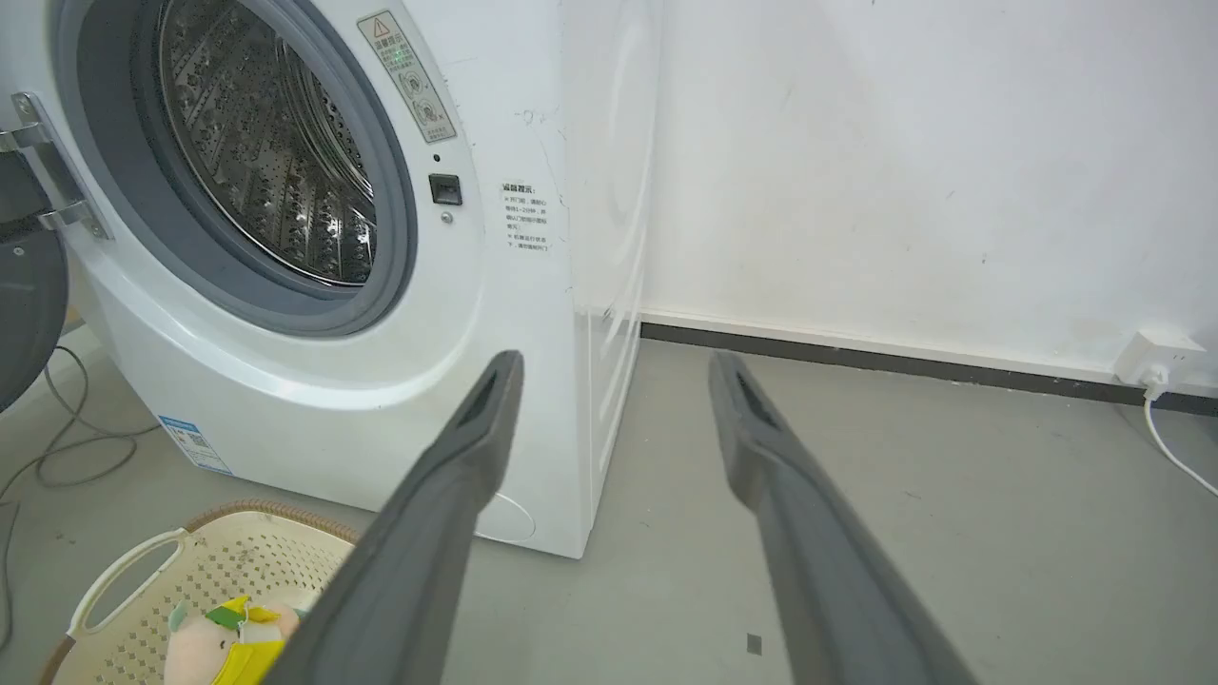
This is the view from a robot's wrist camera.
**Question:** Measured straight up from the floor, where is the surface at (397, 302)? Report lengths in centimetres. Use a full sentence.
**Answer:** Measured up from the floor, the surface at (397, 302) is at 37.6cm.

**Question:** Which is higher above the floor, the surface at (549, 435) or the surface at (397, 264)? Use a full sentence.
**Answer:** Of the surface at (549, 435) and the surface at (397, 264), the surface at (397, 264) is higher.

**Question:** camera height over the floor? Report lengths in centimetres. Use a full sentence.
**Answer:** The lens's height over the floor is 60.6cm.

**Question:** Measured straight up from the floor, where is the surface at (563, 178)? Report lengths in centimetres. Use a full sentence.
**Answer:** Relative to the floor, the height of the surface at (563, 178) is 50.8cm.

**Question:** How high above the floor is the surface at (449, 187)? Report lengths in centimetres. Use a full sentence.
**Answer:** Relative to the floor, the height of the surface at (449, 187) is 48.9cm.

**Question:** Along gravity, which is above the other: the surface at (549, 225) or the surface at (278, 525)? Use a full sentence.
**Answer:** The one that's higher is the surface at (549, 225).

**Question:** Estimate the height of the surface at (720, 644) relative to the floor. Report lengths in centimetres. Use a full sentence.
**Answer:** Measured up from the floor, the surface at (720, 644) is at 0.0cm.

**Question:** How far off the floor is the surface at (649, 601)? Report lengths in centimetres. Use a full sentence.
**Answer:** Relative to the floor, the height of the surface at (649, 601) is 0.0cm.

